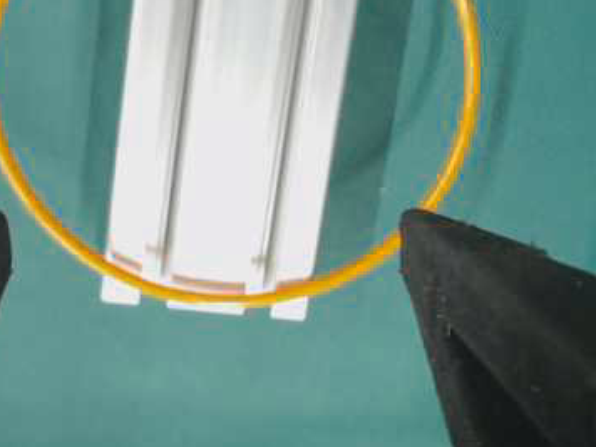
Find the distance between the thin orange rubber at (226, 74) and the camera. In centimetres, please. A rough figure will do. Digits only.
29

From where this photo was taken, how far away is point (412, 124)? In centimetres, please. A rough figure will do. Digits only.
34

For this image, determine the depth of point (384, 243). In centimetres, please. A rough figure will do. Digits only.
34

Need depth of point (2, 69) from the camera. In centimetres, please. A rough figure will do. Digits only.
31

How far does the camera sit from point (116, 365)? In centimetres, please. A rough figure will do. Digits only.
36

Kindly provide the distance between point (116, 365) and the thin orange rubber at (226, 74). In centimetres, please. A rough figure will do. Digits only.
12

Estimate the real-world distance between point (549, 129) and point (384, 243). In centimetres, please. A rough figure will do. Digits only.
6

